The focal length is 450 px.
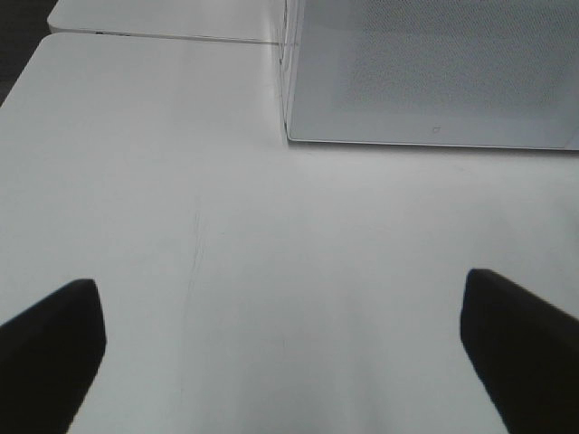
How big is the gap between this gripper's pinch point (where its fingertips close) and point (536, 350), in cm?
5.8

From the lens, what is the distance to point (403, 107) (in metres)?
0.478

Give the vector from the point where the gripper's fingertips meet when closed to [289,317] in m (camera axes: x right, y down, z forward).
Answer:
(0.002, 0.072, 0.265)

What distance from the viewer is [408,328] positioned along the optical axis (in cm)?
38.6

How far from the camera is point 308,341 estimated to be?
1.223 feet

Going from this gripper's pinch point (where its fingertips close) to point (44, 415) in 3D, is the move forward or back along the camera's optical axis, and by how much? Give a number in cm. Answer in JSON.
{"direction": "back", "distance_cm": 2.7}

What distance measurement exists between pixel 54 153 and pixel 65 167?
2.9cm

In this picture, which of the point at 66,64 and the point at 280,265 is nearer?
the point at 280,265

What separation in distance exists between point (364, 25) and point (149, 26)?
0.432 m

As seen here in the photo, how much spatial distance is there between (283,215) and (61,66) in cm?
40.0

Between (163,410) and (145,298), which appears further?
(145,298)

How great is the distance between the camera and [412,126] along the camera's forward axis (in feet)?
1.636

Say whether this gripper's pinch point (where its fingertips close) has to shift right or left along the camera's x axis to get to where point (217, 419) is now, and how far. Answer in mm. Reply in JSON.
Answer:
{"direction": "left", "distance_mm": 51}

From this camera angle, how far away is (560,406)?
0.084 meters

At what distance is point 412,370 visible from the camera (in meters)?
0.362

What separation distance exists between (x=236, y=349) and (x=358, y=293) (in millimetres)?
120

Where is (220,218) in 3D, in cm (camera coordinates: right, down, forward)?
(-6.9, 2.2, 45.6)

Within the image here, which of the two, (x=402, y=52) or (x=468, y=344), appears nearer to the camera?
(x=468, y=344)

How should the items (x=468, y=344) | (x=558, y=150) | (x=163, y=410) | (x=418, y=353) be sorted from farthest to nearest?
(x=558, y=150) > (x=418, y=353) > (x=163, y=410) > (x=468, y=344)

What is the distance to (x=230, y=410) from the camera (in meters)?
0.332

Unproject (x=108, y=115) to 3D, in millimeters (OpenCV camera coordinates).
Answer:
(-222, -101, 556)

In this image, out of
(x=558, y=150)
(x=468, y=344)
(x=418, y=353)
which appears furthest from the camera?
(x=558, y=150)

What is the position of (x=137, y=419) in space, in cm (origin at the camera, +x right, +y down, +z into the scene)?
(-10.8, 16.0, 32.4)

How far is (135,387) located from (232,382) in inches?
2.84

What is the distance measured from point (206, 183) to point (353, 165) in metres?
0.168

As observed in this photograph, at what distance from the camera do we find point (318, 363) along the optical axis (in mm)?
361

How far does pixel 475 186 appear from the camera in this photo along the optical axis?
50.4cm
